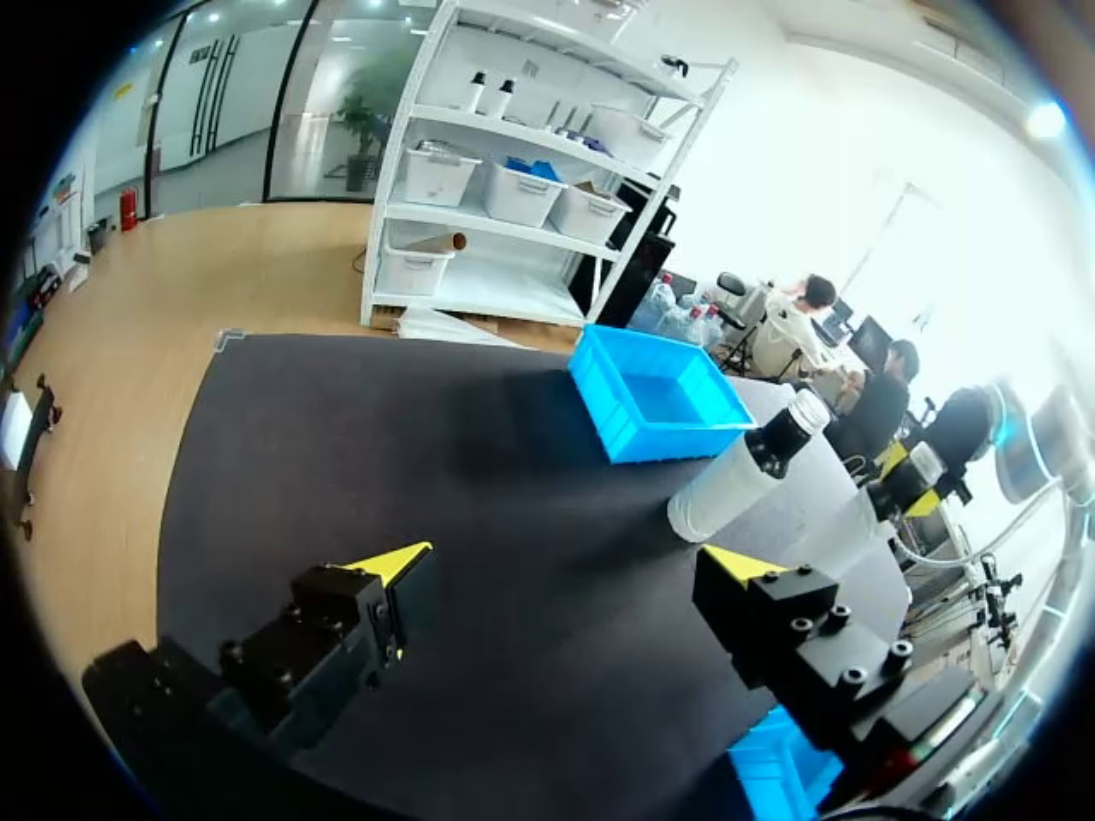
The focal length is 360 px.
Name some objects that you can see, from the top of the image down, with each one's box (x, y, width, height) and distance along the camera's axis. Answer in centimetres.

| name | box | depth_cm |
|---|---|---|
| white storage bin | [585, 104, 86, 67] | 112.7 |
| white metal shelf | [411, 104, 248, 84] | 106.6 |
| white storage bin | [404, 147, 78, 60] | 106.1 |
| white storage bin | [484, 164, 82, 63] | 118.8 |
| white metal shelf | [387, 185, 232, 77] | 119.5 |
| white storage bin | [551, 186, 80, 59] | 132.8 |
| brown cardboard tube | [404, 233, 63, 20] | 131.2 |
| white storage bin | [376, 236, 79, 60] | 130.5 |
| white metal shelf | [375, 253, 210, 74] | 161.6 |
| white bottle | [628, 272, 48, 60] | 195.9 |
| blue plastic tray | [568, 325, 188, 139] | 51.3 |
| white bottle | [667, 390, 163, 152] | 29.1 |

